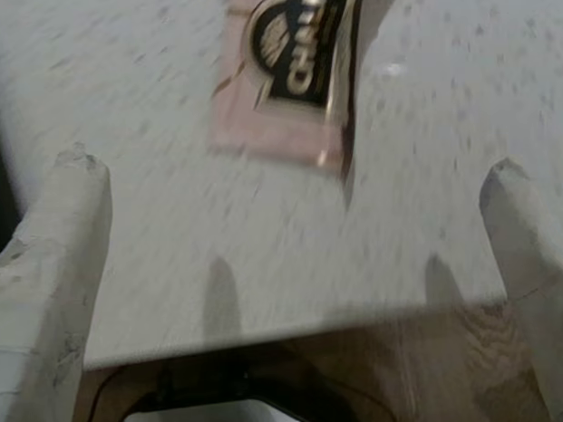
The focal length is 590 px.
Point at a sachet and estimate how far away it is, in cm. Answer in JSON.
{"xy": [296, 43], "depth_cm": 21.9}
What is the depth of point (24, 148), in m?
0.26
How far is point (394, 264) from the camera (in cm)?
22.9
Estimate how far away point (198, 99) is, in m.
0.23
